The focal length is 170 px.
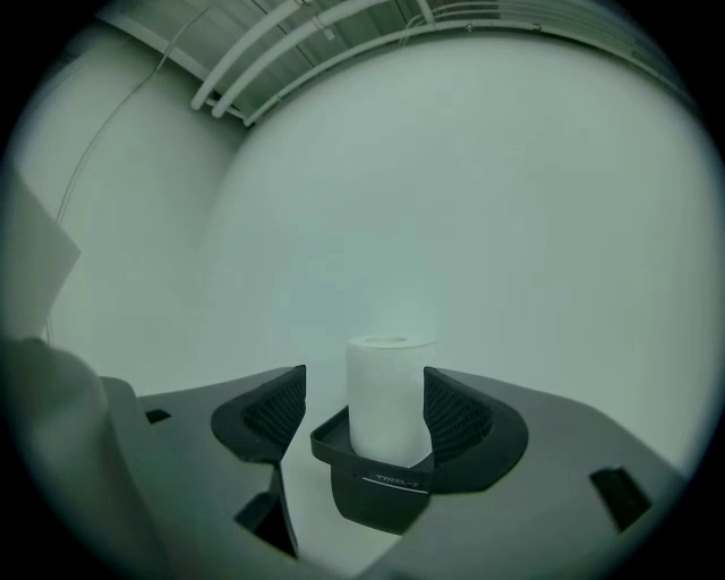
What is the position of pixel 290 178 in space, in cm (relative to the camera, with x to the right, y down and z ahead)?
(-20.2, -29.9, 39.8)

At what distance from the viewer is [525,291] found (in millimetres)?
155

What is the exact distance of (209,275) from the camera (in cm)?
54.2

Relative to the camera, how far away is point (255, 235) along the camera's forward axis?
1.354ft

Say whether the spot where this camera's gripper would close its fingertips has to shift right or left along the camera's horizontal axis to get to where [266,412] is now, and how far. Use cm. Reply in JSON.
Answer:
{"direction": "left", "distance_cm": 3.3}

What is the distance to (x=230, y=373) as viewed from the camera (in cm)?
36.5

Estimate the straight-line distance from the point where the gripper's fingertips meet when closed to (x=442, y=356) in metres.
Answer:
0.126

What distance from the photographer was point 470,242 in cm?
19.1

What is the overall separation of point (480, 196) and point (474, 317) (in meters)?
0.165

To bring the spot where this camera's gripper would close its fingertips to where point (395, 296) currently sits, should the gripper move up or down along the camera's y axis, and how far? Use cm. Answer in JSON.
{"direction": "up", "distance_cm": 4.3}

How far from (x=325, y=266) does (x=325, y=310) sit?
73 mm

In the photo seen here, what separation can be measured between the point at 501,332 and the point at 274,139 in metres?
0.982

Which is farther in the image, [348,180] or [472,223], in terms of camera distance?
[348,180]

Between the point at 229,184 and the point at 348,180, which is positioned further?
the point at 229,184

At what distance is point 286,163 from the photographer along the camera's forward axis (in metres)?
0.436

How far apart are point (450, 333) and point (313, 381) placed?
217mm

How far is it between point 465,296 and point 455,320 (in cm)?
3.0

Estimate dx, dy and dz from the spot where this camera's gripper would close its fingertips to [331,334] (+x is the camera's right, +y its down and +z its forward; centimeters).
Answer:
(-4.4, 1.7, 14.4)

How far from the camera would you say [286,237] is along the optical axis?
34.4 centimetres

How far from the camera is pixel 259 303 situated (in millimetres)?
344

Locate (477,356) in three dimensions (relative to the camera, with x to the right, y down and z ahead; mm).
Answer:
(128, 77, 167)

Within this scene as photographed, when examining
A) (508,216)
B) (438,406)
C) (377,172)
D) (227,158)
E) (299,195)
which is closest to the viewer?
(438,406)

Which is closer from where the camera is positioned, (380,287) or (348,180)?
(380,287)

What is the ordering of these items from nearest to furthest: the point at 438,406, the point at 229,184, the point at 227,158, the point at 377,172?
the point at 438,406 < the point at 377,172 < the point at 229,184 < the point at 227,158

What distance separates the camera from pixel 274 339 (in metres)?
0.303

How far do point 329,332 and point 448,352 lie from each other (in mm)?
168

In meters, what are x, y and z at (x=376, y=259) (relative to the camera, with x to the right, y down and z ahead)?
(0.017, -0.040, 0.242)
